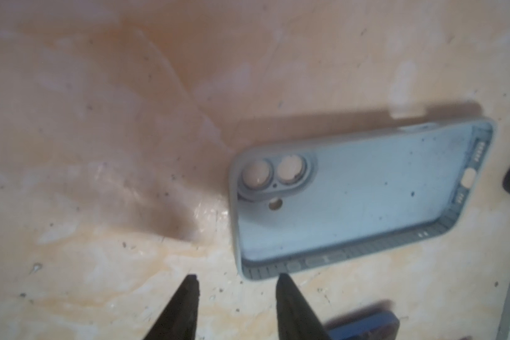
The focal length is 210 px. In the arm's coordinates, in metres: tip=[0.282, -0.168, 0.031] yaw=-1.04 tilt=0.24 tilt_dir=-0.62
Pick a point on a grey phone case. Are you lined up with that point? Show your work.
Grey phone case: pixel (378, 195)
Where the gripper would land: (224, 248)
Error right in the image ≈ 0.095 m
Error up in the image ≈ 0.021 m
Image right, in the arm's axes = (cos(yaw), sin(yaw)) = (cos(-1.04), sin(-1.04)) = (0.506, -0.862)
Image up, in the arm's axes = (-sin(yaw), cos(yaw)) = (0.862, 0.506)
Move = error right * image right + error up * image up = 0.095 * (0.506, -0.862) + 0.021 * (0.862, 0.506) = (0.066, -0.071) m
New position = tip + move = (0.282, -0.168) + (0.066, -0.071) = (0.348, -0.239) m
Distance to move = sqrt(0.066^2 + (-0.071)^2) = 0.097 m
Lined up (within 0.02 m)? 0.097 >= 0.02, so no
